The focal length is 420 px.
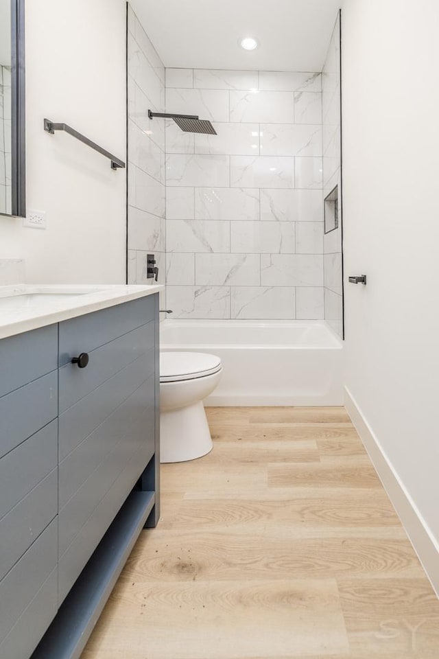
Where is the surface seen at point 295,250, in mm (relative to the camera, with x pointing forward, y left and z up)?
(3604, -649, 667)

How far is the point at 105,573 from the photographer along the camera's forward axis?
106 cm

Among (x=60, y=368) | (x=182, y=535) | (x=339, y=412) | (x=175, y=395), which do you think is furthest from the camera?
(x=339, y=412)

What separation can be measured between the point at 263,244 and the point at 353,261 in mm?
1314

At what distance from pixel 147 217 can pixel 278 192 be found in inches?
47.0

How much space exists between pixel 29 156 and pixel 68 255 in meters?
0.43

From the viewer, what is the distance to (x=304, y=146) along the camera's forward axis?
11.6 feet

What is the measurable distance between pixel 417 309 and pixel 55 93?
5.34ft

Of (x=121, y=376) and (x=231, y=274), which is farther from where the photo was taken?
(x=231, y=274)

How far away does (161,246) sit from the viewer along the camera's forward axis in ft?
11.4

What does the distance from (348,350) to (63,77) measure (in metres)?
2.04

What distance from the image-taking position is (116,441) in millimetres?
1062

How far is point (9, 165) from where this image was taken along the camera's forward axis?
1.46m

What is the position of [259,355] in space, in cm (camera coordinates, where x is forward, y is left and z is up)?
(279, -26, -17)

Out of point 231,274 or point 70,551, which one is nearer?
point 70,551

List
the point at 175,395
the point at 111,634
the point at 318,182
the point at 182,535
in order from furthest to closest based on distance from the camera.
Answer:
the point at 318,182 > the point at 175,395 > the point at 182,535 > the point at 111,634

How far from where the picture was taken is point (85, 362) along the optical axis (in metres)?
0.85

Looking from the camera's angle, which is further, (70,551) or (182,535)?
(182,535)

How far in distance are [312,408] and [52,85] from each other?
7.30ft

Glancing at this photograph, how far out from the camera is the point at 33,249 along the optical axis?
162 cm

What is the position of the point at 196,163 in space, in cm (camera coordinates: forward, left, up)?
(357, 19, 139)

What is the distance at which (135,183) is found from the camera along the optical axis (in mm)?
2775

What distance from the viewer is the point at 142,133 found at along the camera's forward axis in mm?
2910
